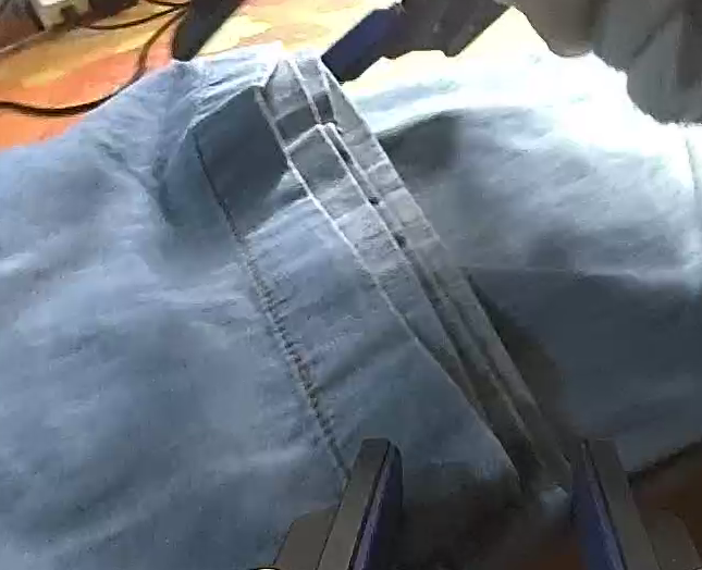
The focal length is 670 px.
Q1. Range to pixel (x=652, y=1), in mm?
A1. 119mm

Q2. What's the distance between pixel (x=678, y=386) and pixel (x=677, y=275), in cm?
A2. 3.7cm

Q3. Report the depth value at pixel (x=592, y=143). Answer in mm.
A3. 227mm

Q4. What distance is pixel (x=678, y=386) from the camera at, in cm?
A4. 14.3cm

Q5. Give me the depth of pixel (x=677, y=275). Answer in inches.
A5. 6.5in

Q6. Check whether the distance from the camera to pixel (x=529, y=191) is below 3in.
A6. no

